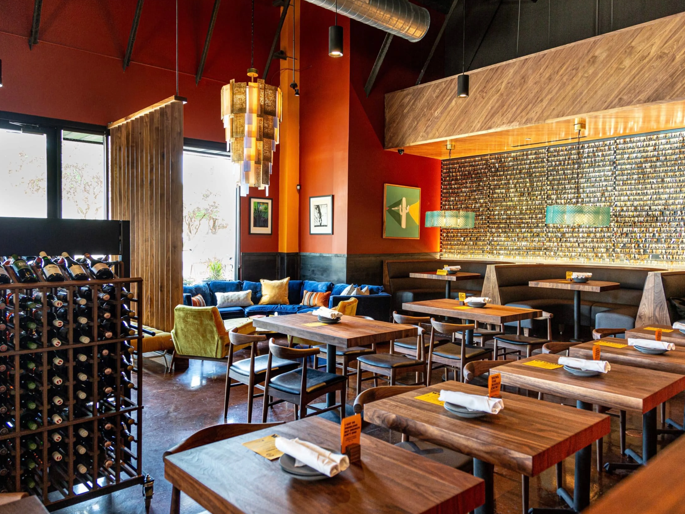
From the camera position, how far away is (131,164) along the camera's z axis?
6.45 m

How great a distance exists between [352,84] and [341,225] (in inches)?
93.9

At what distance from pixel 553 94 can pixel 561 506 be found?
214 inches

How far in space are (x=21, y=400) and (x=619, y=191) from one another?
8.13 m

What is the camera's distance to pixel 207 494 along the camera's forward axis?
1.38 meters

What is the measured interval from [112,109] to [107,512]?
6.19 metres

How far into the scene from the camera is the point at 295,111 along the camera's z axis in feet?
30.8

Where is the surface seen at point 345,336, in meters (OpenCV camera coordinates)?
(0.02, 0.55, 3.47)

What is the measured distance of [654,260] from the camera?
7.45 m

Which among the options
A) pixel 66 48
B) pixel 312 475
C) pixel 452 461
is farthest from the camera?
pixel 66 48

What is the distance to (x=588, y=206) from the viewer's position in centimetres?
694

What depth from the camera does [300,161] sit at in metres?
9.45

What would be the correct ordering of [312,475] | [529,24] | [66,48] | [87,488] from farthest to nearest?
[529,24] > [66,48] > [87,488] > [312,475]

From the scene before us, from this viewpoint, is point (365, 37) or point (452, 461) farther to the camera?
point (365, 37)

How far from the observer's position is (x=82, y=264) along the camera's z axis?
2.71 meters

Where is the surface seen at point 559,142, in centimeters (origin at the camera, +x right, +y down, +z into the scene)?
(360, -189, 827)

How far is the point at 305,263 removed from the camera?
936cm

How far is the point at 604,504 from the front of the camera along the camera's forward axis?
2.74ft

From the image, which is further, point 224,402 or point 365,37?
point 365,37

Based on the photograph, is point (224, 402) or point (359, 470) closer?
point (359, 470)

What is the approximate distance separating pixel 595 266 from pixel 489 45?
4349 millimetres

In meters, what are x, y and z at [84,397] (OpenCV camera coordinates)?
(-1.31, 0.71, 2.54)

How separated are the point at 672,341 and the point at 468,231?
256 inches
